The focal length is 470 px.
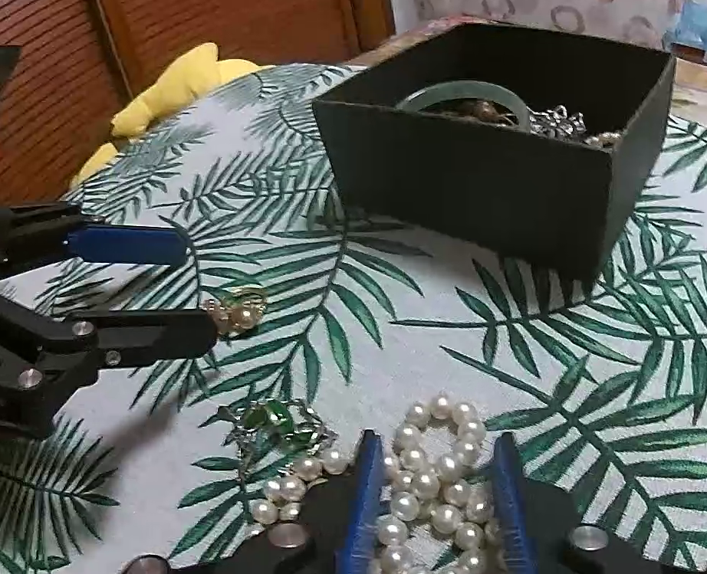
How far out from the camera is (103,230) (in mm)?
201

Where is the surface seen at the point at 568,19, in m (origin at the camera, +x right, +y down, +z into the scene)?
(0.865, -1.196, 1.664)

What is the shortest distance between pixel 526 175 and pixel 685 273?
3.01 inches

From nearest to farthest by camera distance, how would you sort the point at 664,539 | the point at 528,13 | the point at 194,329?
the point at 664,539 → the point at 194,329 → the point at 528,13

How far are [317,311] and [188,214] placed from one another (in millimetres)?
132

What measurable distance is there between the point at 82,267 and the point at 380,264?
200 mm

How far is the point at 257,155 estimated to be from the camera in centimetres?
30.1

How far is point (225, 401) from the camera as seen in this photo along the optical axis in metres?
0.17

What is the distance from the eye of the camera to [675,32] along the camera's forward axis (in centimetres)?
135.0

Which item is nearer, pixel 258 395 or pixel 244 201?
pixel 258 395

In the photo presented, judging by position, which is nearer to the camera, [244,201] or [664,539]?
[664,539]

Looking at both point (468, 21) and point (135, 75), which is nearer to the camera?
point (135, 75)

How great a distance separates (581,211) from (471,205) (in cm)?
4.4

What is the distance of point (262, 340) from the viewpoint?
181mm

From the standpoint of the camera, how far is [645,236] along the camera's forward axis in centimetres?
16.8

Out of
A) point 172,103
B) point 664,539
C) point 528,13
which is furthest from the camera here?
point 528,13

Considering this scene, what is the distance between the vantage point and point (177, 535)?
0.13 metres

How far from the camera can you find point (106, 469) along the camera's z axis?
0.514ft

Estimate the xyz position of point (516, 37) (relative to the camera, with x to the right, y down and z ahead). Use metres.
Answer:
(0.085, -0.143, 0.229)

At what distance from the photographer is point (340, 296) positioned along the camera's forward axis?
186mm

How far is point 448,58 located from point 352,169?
10.2 cm

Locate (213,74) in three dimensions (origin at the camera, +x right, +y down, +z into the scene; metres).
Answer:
(-0.234, -0.338, 0.682)

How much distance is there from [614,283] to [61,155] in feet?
3.35
